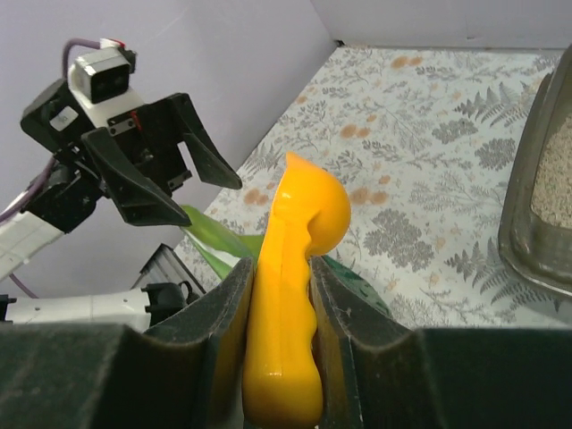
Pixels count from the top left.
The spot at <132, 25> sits 71.5 centimeters from the camera.
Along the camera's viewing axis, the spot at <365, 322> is 8.0 centimeters out.
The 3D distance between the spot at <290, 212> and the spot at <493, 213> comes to 43.5 centimeters.
